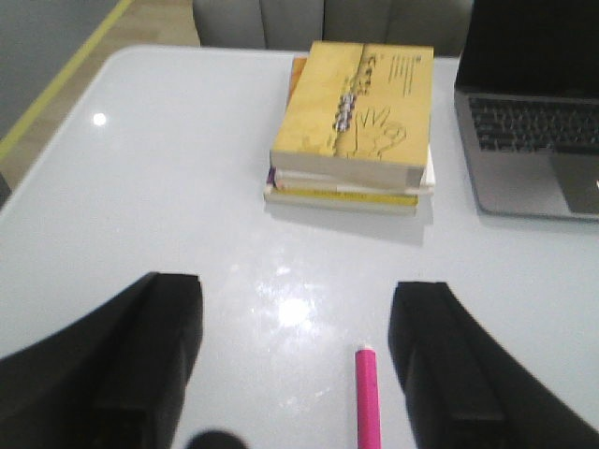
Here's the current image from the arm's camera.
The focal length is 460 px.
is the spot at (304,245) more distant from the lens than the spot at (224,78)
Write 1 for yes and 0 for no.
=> 0
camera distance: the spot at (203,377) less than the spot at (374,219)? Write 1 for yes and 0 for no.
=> 1
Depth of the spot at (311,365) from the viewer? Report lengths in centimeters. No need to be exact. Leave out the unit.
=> 36
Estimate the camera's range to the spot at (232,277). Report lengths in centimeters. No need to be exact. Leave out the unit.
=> 41
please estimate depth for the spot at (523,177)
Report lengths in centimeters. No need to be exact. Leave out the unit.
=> 48
